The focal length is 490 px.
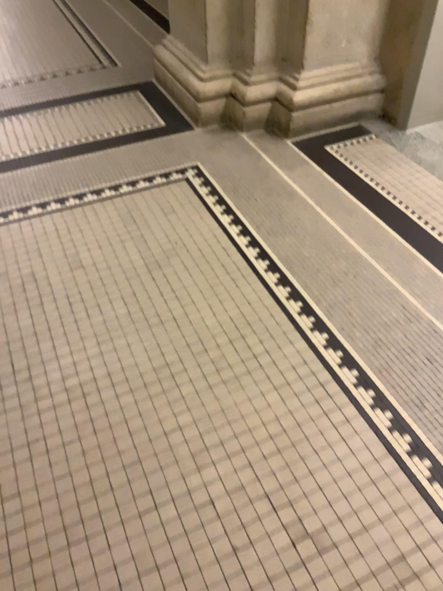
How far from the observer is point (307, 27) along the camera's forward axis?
228cm

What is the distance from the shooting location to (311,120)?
251 cm

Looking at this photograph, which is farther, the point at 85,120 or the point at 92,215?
the point at 85,120

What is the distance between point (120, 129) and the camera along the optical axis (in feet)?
8.93

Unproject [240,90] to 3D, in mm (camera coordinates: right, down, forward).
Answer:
(101, -1028, 2555)

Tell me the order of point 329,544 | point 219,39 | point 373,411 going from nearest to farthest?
point 329,544 < point 373,411 < point 219,39

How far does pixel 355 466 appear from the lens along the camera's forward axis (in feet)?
4.27

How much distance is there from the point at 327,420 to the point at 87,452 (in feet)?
2.20

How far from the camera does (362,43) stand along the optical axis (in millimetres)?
2438

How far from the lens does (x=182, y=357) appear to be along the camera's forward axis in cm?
157

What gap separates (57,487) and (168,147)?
1.79 meters

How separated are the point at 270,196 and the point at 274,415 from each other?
1.12 meters

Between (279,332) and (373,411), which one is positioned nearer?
(373,411)

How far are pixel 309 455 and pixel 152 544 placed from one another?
458 millimetres

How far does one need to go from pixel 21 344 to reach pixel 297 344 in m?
0.91

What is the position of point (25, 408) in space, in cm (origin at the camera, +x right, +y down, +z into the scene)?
(-57, 35, 145)

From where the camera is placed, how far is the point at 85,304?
174 centimetres

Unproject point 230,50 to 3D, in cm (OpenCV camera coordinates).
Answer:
(5, -122, 253)

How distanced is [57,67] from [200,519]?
322cm

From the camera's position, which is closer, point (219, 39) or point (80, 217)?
point (80, 217)

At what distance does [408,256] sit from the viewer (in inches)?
74.8

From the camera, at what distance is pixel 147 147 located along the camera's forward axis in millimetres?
2561

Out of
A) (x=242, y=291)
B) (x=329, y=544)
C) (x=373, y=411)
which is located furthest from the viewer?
(x=242, y=291)
